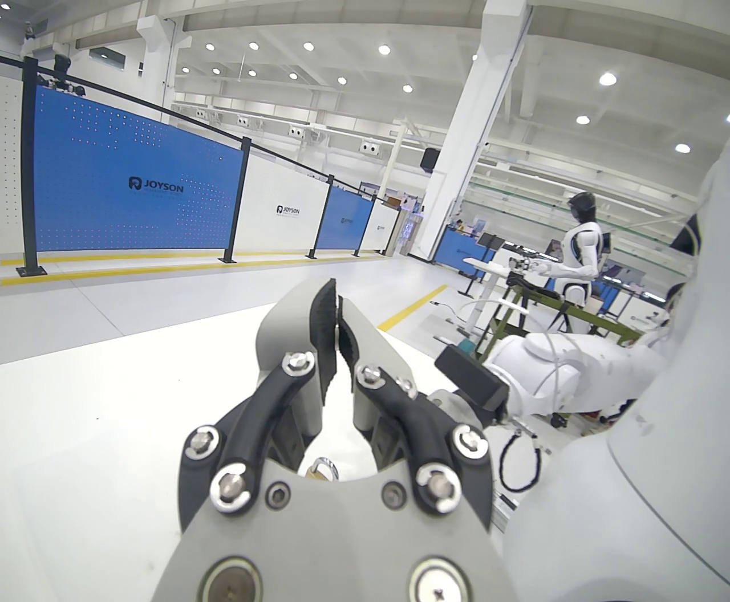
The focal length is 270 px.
Operator: Which of these two is further from the camera: the point at <243, 260>, the point at <147, 252>?
Robot: The point at <243, 260>.
Operator: How far away does the point at <542, 378> sit from the point where this was shot, in feet?
Robot: 1.2 ft.
Operator: Tell me how far into the scene the point at <251, 286> sits, measured from the camera. (Unit: feet)
Robot: 7.5 ft.
Operator: What's the camera's distance to the point at <419, 75>, in feet?
Robot: 23.0 ft.
Operator: If I drew a straight line from the point at <542, 378> to the point at <147, 252>, how long would it be, in feet?
Robot: 8.3 ft.
Operator: how much further is the point at <234, 193> than the point at <363, 452> from the cam
(Unit: feet)
Robot: 6.6 ft.
Operator: Roughly how far is the point at <363, 452> from the point at <419, 75> in the actual scene, in feet?
Robot: 30.8 ft.
